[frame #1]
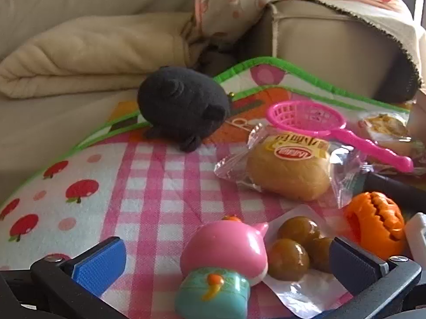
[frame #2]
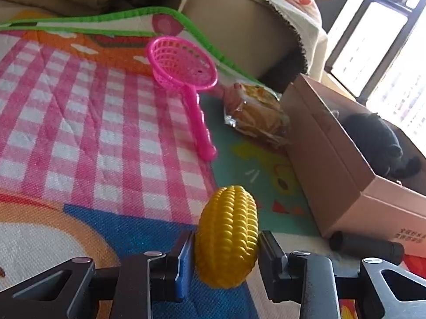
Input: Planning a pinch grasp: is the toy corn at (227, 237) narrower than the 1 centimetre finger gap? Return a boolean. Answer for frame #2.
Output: false
